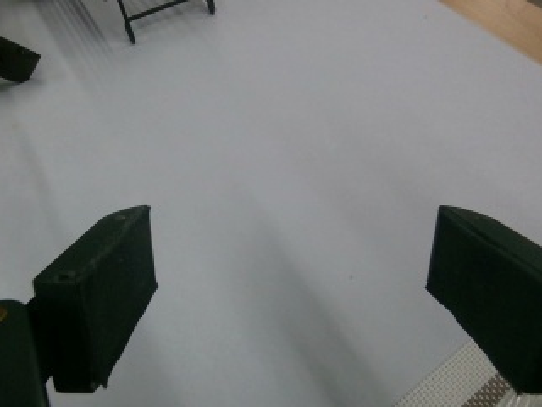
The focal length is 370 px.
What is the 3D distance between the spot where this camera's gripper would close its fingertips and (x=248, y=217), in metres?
0.073

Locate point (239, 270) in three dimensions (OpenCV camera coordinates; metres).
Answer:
(-0.015, 0.031, 0.169)

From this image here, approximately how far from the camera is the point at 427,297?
164 mm

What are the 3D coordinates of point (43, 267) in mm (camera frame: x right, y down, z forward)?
(-107, 30, 169)

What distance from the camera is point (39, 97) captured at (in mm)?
226

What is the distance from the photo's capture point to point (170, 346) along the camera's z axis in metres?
0.152

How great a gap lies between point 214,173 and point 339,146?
0.071 metres

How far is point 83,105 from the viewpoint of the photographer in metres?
0.222

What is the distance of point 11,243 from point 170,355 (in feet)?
0.323

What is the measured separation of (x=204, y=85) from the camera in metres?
0.231

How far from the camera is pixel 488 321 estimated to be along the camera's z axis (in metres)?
0.077

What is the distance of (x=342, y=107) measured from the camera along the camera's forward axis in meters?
0.222

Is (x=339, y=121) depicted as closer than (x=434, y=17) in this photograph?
Yes

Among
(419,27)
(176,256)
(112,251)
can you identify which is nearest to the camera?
(112,251)

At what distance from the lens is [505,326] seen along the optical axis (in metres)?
0.073

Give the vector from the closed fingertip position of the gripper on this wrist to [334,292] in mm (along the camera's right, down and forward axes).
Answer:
(22, 33, 52)

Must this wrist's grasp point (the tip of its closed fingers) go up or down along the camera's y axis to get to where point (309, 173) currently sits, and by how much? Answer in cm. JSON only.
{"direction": "up", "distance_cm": 2.2}

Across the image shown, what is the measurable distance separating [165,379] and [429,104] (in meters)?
0.205

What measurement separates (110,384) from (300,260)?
94 millimetres

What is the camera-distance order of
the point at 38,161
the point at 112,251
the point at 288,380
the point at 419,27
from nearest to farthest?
the point at 112,251, the point at 288,380, the point at 38,161, the point at 419,27

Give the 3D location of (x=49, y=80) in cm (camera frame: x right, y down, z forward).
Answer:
(-14.3, -8.0, 23.4)

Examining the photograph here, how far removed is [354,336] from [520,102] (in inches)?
7.02

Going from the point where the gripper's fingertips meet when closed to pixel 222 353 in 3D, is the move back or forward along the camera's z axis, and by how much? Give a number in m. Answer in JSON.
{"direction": "forward", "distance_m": 0.039}

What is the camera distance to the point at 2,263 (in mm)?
169

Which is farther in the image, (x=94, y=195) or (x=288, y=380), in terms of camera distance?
(x=94, y=195)

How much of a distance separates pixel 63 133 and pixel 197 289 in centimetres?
12.7

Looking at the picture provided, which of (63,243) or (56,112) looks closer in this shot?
(63,243)
